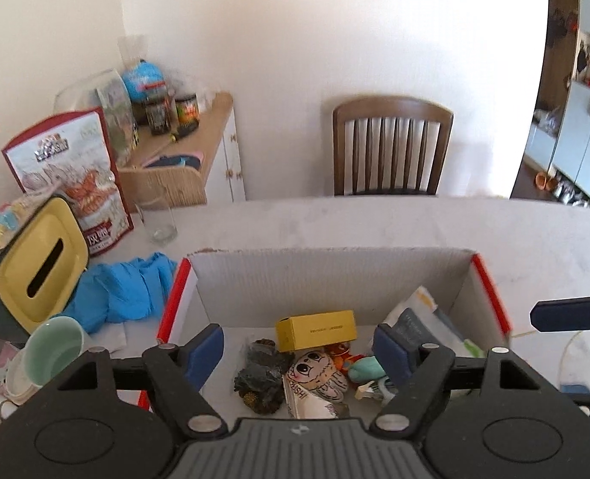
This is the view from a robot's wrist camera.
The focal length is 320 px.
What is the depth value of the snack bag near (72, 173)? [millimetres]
377 millimetres
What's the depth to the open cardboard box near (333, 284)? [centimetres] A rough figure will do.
31 centimetres
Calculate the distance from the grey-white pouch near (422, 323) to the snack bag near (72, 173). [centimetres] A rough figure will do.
48 centimetres
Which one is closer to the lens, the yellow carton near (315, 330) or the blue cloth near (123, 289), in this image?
the yellow carton
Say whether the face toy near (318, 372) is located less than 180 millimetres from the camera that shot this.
no
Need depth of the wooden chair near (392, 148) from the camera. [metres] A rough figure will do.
1.12 metres
